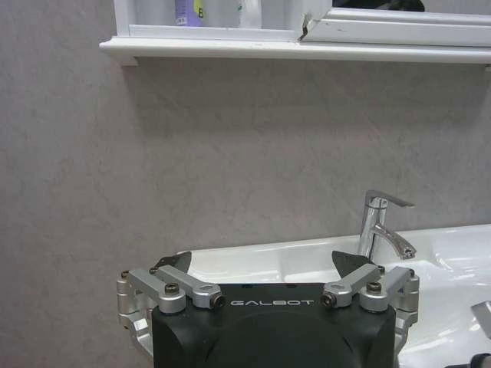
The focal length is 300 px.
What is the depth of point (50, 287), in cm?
60.5
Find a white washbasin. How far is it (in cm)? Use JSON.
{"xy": [450, 264], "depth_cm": 68.6}
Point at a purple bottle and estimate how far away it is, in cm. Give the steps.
Pixel: (193, 17)
Endpoints: (176, 13), (202, 13)
Span in pixels = 202 - 176 = 26 px
True span ~ 4.2 cm
Distance = focal length * true span / span in pixels = 300 * 4.2 / 26 = 48.5 cm
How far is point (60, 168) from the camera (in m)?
0.55
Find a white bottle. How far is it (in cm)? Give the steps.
Pixel: (251, 19)
Endpoints: (238, 14), (261, 14)
Span in pixels = 261 - 238 = 23 px
True span ~ 3.6 cm
Distance = focal length * true span / span in pixels = 300 * 3.6 / 23 = 47.0 cm
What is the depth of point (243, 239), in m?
0.65
